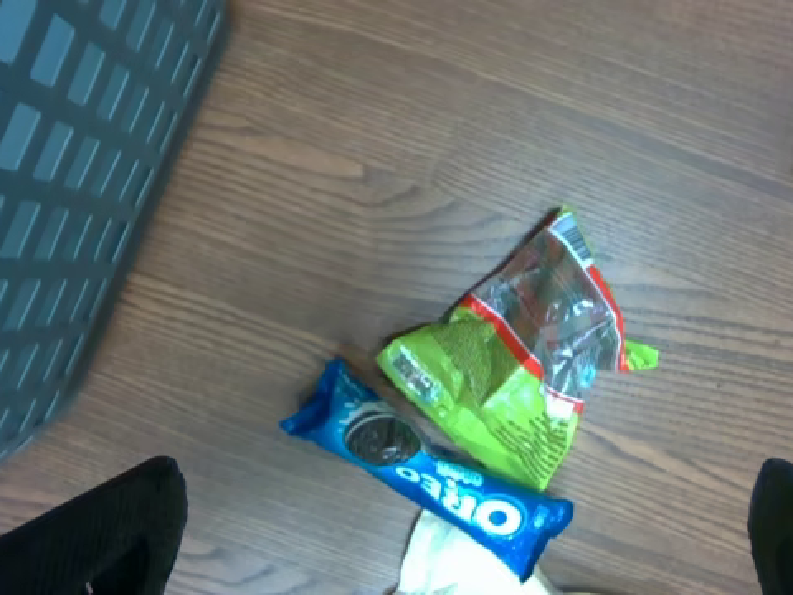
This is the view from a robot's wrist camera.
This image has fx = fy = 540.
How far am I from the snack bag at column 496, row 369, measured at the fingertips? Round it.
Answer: Roughly 25 cm.
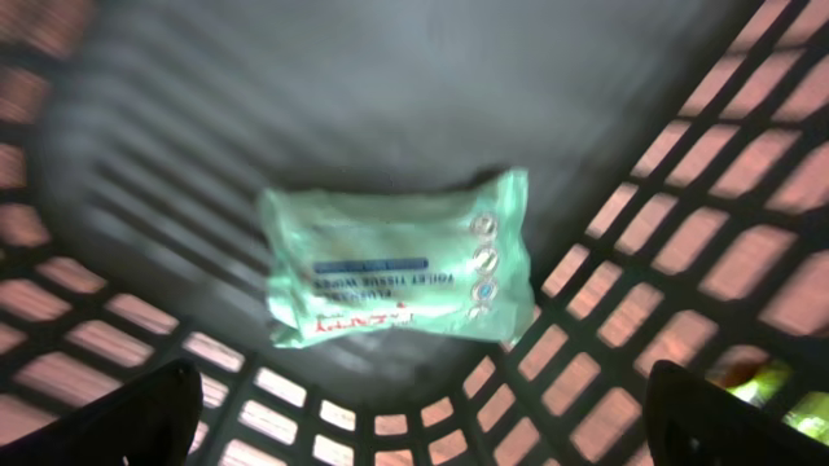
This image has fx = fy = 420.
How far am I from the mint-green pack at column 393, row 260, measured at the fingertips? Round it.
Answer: Roughly 10 cm.
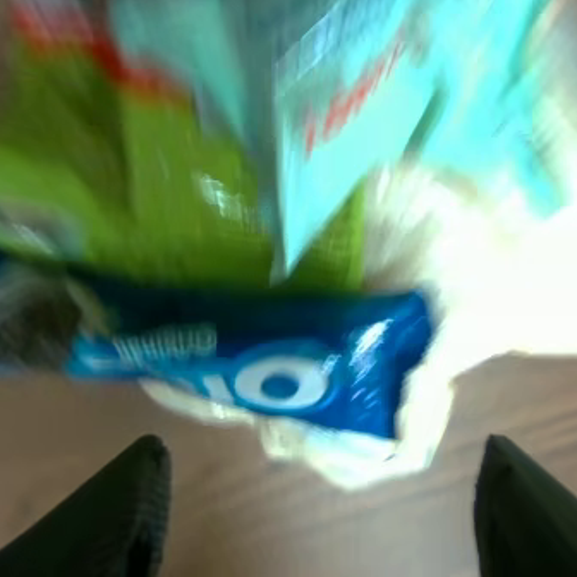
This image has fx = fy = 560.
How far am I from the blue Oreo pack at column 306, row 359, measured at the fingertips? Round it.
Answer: Roughly 7 cm.
